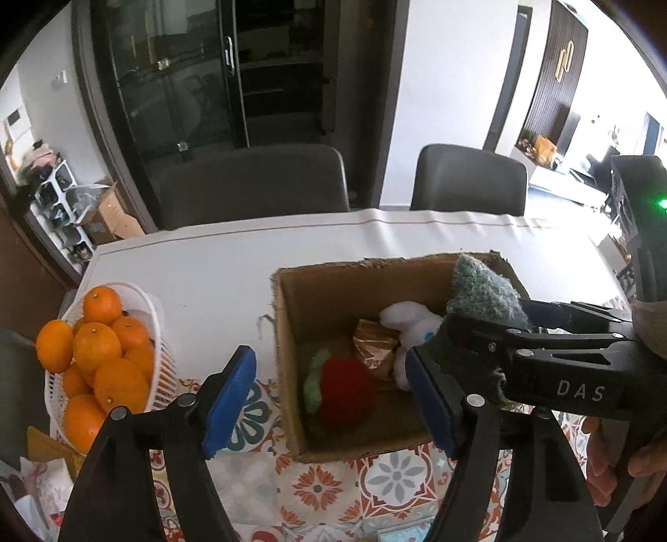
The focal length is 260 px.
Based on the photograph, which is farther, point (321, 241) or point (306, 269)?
point (321, 241)

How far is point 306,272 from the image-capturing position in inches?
8.29

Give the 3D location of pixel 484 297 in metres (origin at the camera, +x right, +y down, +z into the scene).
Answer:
(0.096, 0.009, 0.140)

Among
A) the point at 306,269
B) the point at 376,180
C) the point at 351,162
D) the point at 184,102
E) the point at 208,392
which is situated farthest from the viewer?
the point at 351,162

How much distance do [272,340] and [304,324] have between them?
0.256 feet

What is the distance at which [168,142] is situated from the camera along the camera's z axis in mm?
1046

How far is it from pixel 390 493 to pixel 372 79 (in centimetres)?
156.5

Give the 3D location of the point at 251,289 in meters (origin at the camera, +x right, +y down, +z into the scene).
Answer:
(-0.120, 0.010, 0.377)

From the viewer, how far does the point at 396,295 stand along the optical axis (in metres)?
0.256

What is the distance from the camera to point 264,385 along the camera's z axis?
29.6cm

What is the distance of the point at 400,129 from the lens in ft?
3.591

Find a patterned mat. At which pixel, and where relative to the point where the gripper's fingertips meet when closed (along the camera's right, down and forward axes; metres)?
(333, 491), offset (0.004, 0.203, 0.092)

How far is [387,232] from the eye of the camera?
1.488ft

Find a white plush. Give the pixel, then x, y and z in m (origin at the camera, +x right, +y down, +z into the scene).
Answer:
[411,323], at (0.085, 0.042, 0.259)

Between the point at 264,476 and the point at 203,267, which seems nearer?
the point at 264,476

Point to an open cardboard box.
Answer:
(287, 367)

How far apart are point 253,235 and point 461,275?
1.245ft

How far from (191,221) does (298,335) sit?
34.3 cm

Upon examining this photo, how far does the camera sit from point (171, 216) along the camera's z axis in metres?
0.437

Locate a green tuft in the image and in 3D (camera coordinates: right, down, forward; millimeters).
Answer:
(314,392), at (-15, 100, 221)

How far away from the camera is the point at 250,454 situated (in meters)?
0.244
